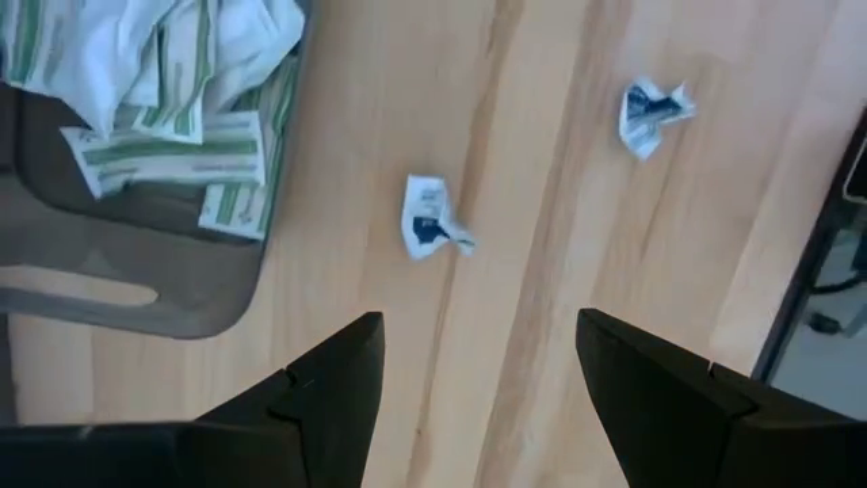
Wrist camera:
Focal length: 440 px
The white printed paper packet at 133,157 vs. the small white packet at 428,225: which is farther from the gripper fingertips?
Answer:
the white printed paper packet
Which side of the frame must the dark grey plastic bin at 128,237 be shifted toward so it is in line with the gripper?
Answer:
right
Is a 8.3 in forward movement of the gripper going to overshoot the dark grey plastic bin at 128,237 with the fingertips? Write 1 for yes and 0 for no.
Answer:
1
